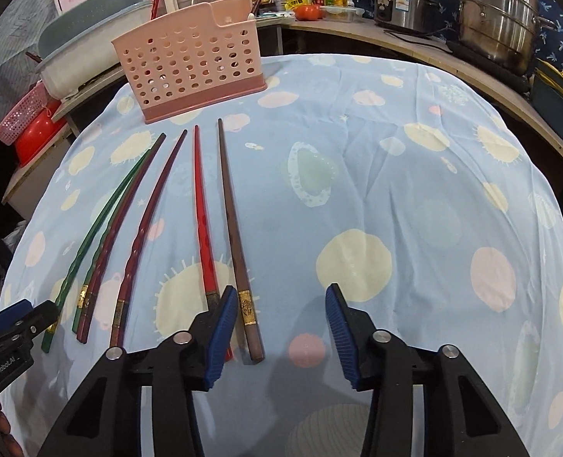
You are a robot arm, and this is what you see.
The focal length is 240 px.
(1) Let me know the depth of the spot at (267,194). Use a full sentence.
Solution: The estimated depth of the spot at (267,194) from the camera is 17.4 cm.
(2) What's the depth of the spot at (284,297) in this frame? Use a full sentence.
Solution: In camera coordinates, the spot at (284,297) has a depth of 13.0 cm.
(3) How far does the spot at (468,222) lie from the point of view of this shot? Use a full sentence.
Solution: Looking through the camera, the spot at (468,222) is about 13.9 cm away.
(4) How far does the spot at (129,199) lie from the point of view of this shot? Use a full sentence.
Solution: Seen from the camera, the spot at (129,199) lies at a depth of 19.1 cm.
(5) Camera-to-spot at (332,115) range? Use a full sentence.
Solution: The spot at (332,115) appears at a camera distance of 22.5 cm.
(6) Less than 17 cm from the camera: is that where the spot at (114,106) is?
Solution: no
(7) please estimate depth for the spot at (280,31)
Use a full sentence.
Solution: The spot at (280,31) has a depth from the camera of 63.3 cm.
